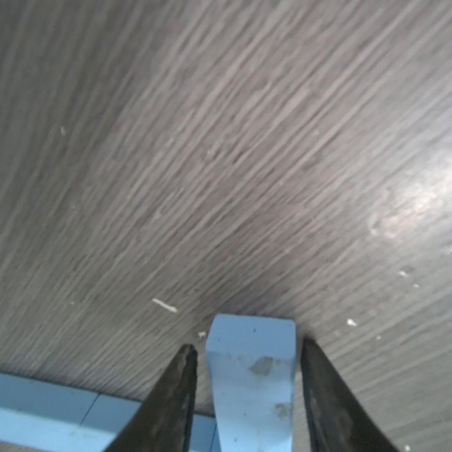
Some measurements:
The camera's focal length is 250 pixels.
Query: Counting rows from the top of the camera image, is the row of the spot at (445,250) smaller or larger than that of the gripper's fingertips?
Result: Smaller
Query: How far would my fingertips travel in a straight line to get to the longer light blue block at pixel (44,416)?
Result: Around 3.8 inches
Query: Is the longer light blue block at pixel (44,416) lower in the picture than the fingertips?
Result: Yes
